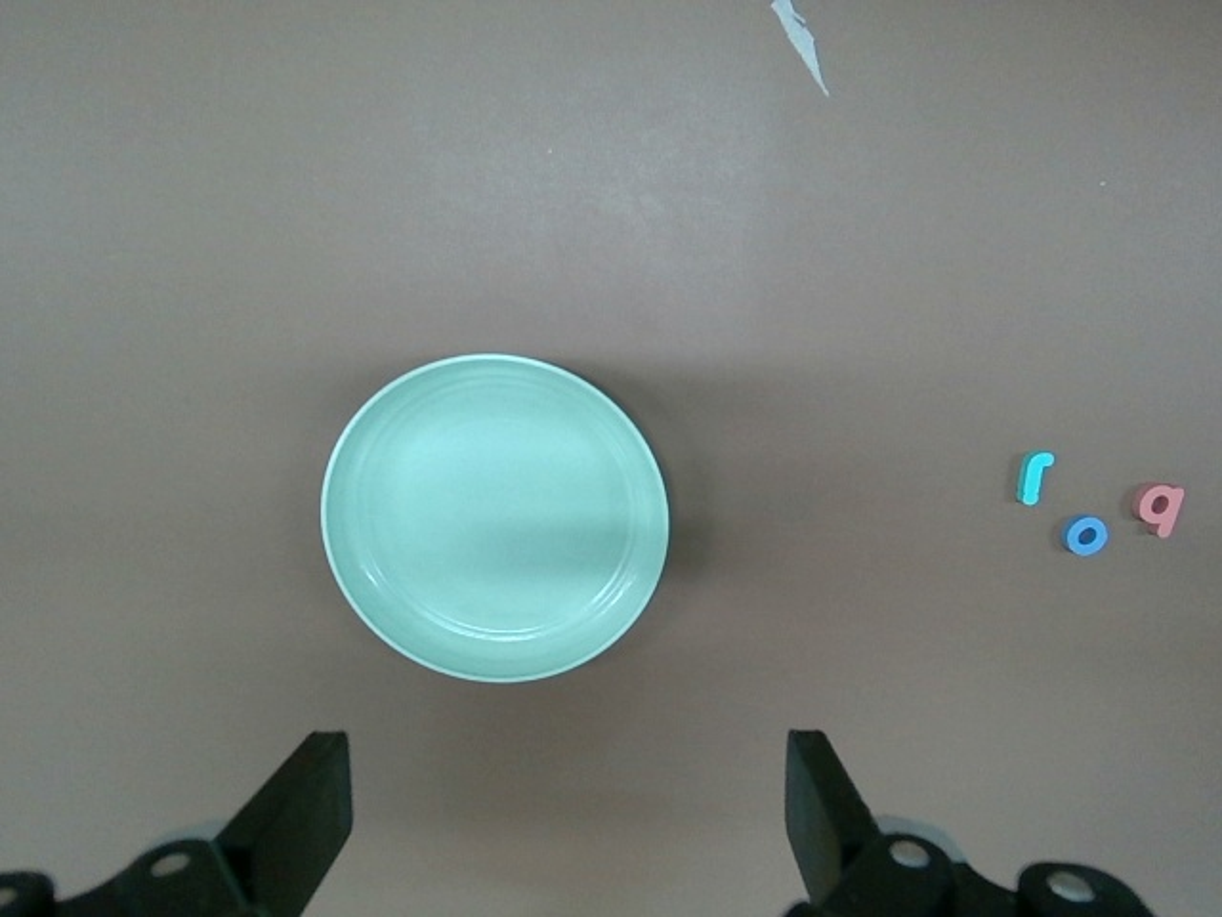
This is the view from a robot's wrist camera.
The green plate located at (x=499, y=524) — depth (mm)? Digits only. 444
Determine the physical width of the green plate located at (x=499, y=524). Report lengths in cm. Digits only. 19.5
